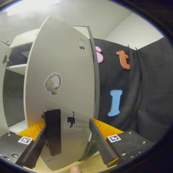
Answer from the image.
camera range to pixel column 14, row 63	12.7 in.
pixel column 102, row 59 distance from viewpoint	28.9 in.
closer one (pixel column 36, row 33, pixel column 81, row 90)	Pixel column 81, row 90.
